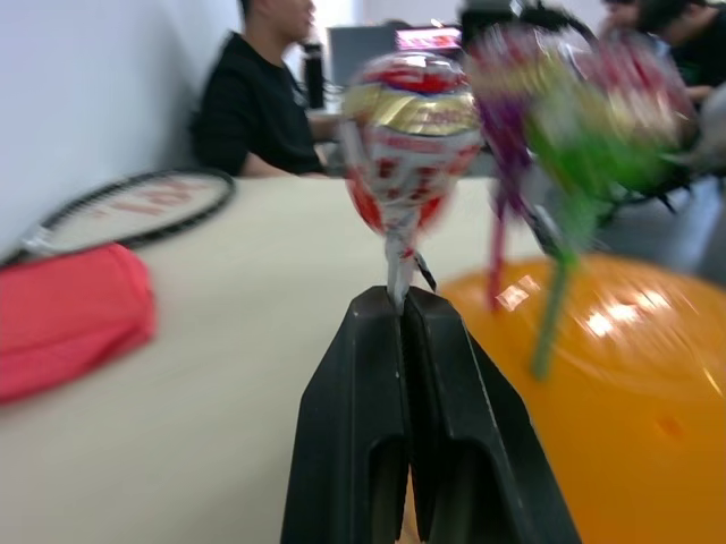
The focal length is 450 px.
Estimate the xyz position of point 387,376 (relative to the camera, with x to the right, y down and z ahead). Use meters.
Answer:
(0.004, 0.015, 0.064)

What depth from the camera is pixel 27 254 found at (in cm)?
61.9

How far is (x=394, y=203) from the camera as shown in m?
0.096

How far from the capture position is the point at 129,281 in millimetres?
510

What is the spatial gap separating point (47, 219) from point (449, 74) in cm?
76.7

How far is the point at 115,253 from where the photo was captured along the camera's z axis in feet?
1.872

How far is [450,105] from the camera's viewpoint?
0.098 meters

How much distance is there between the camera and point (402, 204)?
0.315ft

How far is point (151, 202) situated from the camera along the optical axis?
779mm

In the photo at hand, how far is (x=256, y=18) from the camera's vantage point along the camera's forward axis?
1.019 metres

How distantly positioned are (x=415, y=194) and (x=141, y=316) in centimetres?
42.8

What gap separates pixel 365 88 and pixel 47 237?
723 millimetres

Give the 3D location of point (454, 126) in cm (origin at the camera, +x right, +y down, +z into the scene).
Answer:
(2.0, -3.1, 9.5)

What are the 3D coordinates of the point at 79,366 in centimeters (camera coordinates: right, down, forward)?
(-25.3, 8.6, 40.1)

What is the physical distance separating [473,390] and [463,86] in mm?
72

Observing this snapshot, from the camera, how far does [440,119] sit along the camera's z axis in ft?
0.313

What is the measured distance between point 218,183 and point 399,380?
33.92 inches
